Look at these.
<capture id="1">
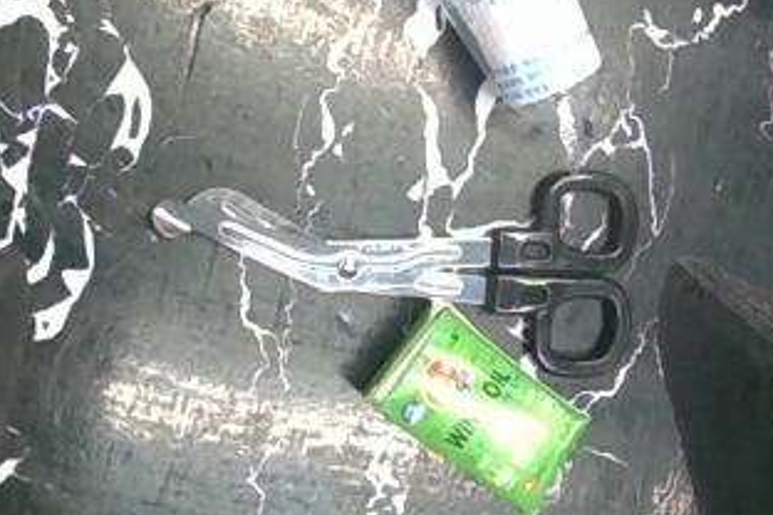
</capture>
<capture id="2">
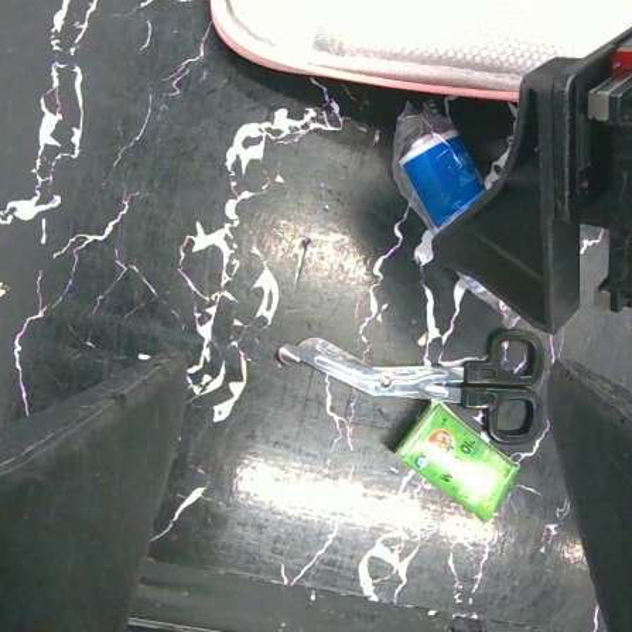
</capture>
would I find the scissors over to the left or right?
Right.
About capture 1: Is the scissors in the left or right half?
Right.
